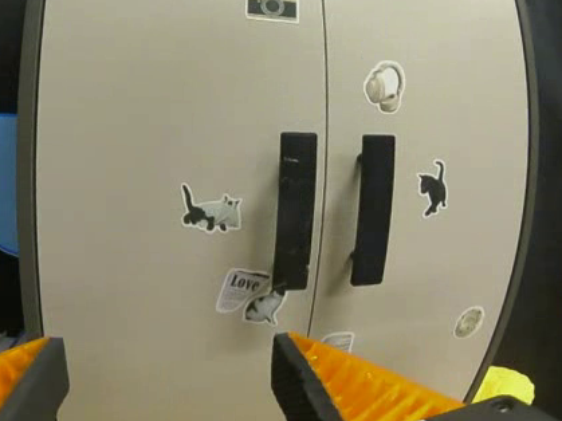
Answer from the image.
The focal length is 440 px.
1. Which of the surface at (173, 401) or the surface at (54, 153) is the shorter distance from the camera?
the surface at (54, 153)
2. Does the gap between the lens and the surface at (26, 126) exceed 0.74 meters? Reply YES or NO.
NO
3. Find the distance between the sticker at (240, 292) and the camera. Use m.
0.376 meters
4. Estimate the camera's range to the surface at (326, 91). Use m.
0.357 meters
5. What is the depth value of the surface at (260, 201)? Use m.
0.361 meters
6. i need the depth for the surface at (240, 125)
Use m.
0.344 meters
